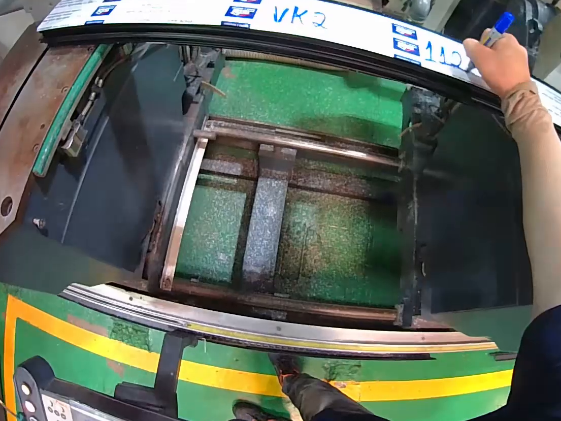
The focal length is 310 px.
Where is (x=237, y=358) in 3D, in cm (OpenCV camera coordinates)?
(-21.2, 67.3, 131.8)

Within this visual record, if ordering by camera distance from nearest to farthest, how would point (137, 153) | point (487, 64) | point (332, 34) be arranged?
point (487, 64) < point (332, 34) < point (137, 153)

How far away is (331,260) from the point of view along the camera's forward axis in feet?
5.03

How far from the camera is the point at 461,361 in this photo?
3.987ft

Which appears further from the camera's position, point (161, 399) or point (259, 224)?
point (259, 224)

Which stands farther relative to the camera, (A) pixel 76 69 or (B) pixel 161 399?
(B) pixel 161 399

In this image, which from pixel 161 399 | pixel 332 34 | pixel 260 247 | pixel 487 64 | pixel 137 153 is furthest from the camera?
pixel 260 247

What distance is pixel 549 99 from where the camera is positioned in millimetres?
405

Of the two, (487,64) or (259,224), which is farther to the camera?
(259,224)

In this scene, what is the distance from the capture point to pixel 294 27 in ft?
1.24

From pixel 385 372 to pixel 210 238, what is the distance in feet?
3.60

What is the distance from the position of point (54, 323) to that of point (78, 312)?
17.2 cm

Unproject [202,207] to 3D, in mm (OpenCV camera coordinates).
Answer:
(-409, -16, 1610)

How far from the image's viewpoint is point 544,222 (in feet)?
0.83

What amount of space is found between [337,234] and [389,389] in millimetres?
850

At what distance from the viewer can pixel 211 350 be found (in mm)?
1283

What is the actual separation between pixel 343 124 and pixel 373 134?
202mm

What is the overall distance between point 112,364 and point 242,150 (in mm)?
1376

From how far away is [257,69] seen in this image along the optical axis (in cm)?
207.2

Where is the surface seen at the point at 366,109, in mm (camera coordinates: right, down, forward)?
(554, -669, 1927)

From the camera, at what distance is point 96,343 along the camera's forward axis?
51.45 inches

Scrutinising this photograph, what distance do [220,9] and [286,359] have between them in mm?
1408

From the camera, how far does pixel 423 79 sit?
1.319 feet
